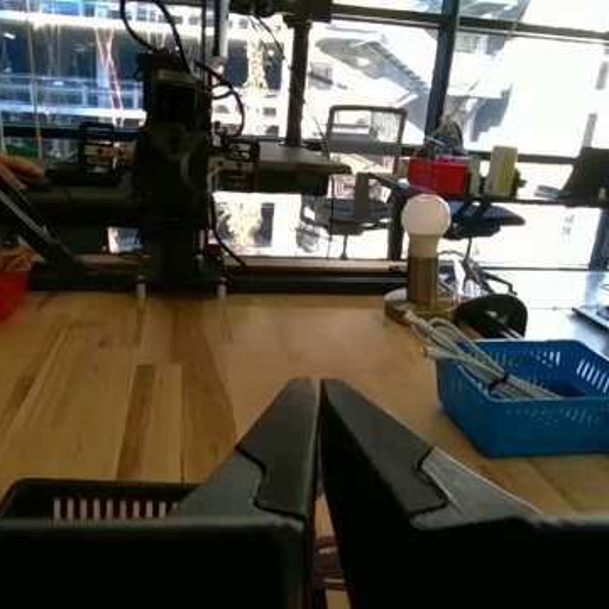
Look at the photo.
Q: Left or right: where is the blue basket at (589,422) relative to the jaws? Reply in plain English.
A: I'd say right.
Q: Left or right: where is the black basket at (51,499) relative to the jaws? Reply in plain English.
A: I'd say left.
Q: How far forward along the approach axis does the black basket at (51,499) sit relative to the gripper's fingertips? Reply in plain English.
A: 0.136 metres.
Q: I'd like to know the vertical offset, gripper frame, from my fingers' line to the black basket at (51,499). Reply in plain English.
A: Jog 0.140 metres down.
